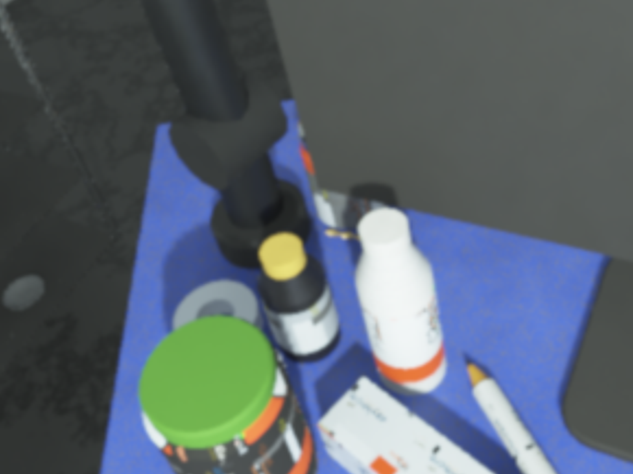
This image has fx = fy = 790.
[request] What's the range from the camera to the marker at (x=524, y=448)? In m, please. No need to be exact. Tell me briefly.
[reply] From the lens, the marker at (x=524, y=448) is about 0.52 m away.
[request] What's the range from the camera to the jar at (x=230, y=424)? In m, please. No need to be exact. Tell me briefly.
[reply] From the lens, the jar at (x=230, y=424) is about 0.45 m away.
[request] What's the range from the camera to the bottle at (x=297, y=300)? In m, please. No need to be exact. Tell me briefly.
[reply] From the lens, the bottle at (x=297, y=300) is about 0.56 m away.
